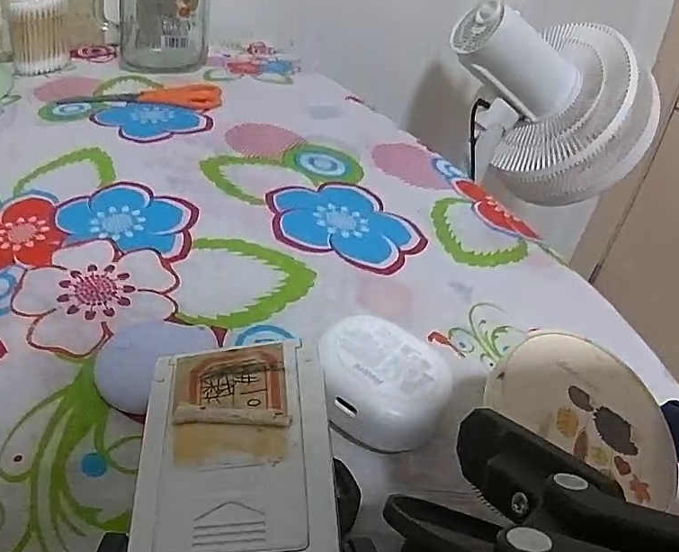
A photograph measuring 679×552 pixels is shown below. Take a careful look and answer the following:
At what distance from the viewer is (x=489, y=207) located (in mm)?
346

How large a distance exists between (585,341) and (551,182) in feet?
1.788

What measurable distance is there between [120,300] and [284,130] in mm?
203

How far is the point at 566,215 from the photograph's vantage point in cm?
121.5

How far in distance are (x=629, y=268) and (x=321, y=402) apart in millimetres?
1248

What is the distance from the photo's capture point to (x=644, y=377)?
0.250 metres

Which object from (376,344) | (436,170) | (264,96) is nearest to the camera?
(376,344)

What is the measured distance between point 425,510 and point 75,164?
0.902ft

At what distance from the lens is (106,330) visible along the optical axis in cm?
20.0

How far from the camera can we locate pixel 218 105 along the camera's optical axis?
1.298 ft

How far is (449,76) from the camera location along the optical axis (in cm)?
81.4

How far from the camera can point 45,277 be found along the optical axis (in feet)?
0.716

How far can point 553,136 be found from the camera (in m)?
0.664

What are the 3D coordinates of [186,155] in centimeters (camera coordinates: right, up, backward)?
(-8.9, 7.6, -32.4)

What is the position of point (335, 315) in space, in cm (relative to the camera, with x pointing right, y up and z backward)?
(-0.2, -1.6, -23.1)

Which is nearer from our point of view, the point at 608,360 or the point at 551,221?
the point at 608,360

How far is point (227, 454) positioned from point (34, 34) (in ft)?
1.542

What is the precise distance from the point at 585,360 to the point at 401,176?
20.3 centimetres

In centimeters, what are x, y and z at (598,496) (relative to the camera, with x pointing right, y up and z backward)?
(4.8, -3.5, -8.5)

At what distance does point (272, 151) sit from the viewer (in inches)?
13.58

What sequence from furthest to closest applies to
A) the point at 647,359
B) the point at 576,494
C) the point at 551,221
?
the point at 551,221, the point at 647,359, the point at 576,494

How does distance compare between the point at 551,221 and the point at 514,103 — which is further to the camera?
the point at 551,221

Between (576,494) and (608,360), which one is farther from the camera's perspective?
(608,360)
